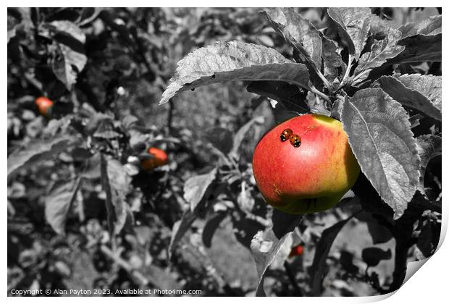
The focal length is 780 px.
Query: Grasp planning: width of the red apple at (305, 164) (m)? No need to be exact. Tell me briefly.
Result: Roughly 0.07 m.
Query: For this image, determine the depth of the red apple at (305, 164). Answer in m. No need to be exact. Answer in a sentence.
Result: I'd estimate 0.52 m.
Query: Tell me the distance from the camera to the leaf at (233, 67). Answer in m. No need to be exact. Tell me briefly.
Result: Around 0.52 m.
